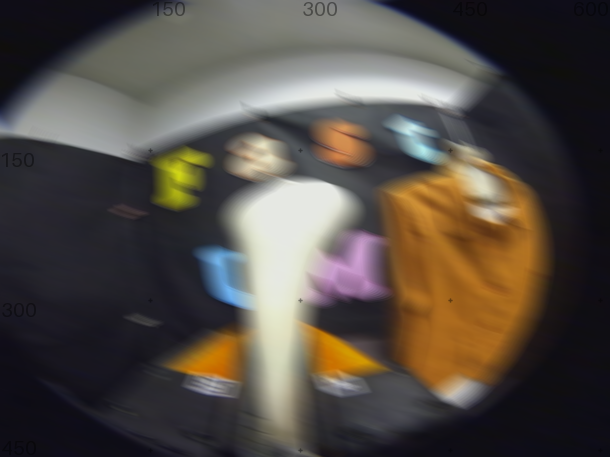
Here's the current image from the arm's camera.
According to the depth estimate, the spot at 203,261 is 88.1 cm from the camera.
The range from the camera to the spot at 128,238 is 88.0 cm.
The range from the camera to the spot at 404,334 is 29.5 cm.
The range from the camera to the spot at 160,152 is 95.7 cm.
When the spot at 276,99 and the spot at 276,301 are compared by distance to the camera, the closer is the spot at 276,301.
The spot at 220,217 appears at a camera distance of 89.4 cm.
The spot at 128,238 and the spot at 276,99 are 129.2 cm apart.
